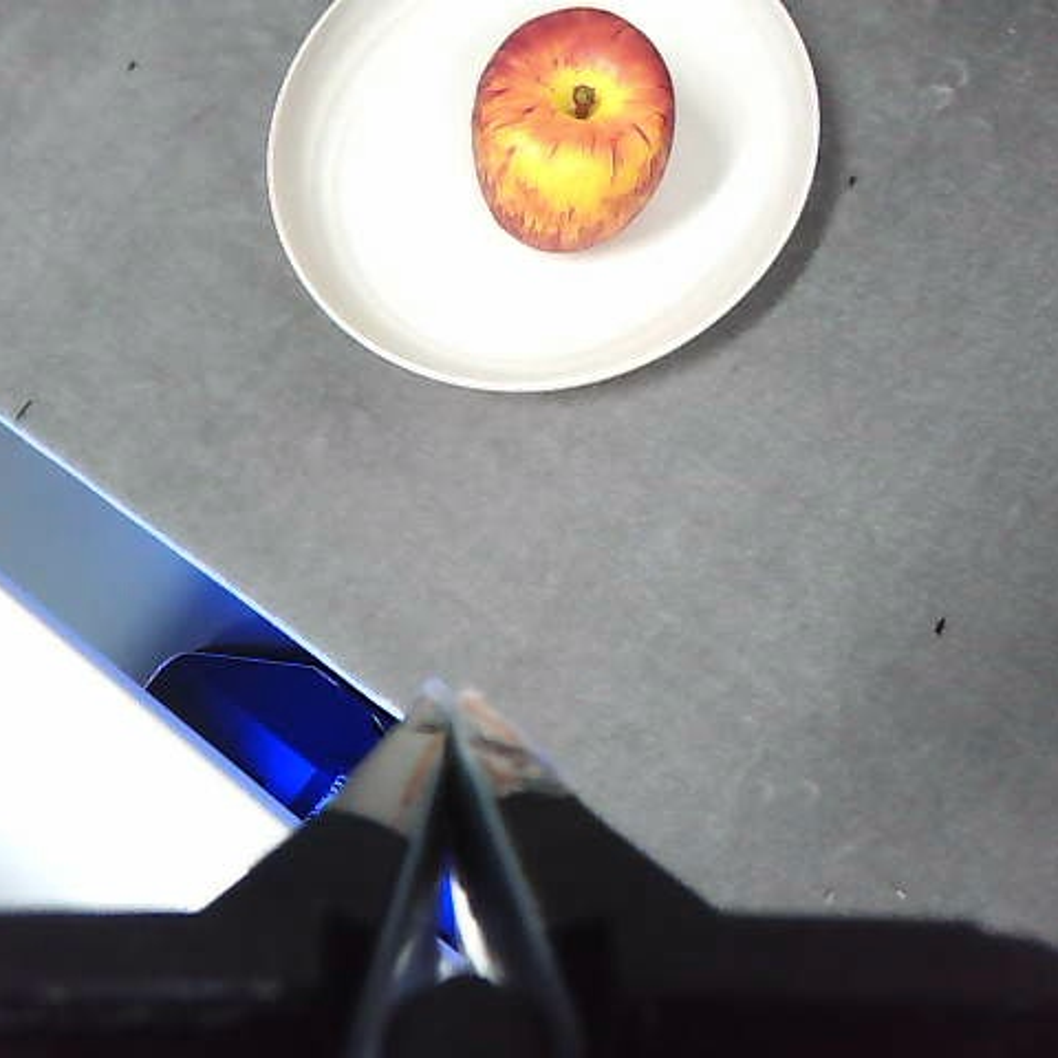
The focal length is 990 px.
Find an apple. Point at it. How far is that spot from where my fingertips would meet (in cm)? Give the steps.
Where the fingertips would meet: pixel (451, 716), depth ≈ 13.4 cm
Apple: pixel (576, 126), depth ≈ 31.7 cm
Forward = object depth - fingertip depth = 31.7 - 13.4 = 18.3 cm
Right of the fingertips ≈ 4.0 cm
Down from the fingertips ≈ -15.3 cm
Straight-line distance = sqrt(forward^2 + right^2 + down^2) = sqrt(18.3^2 + 4.0^2 + (-15.3)^2) = 24.2 cm
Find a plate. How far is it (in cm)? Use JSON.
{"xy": [391, 221], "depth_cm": 39.1}
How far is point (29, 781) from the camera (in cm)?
38.5
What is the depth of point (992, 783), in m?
0.31
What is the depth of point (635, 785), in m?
0.33
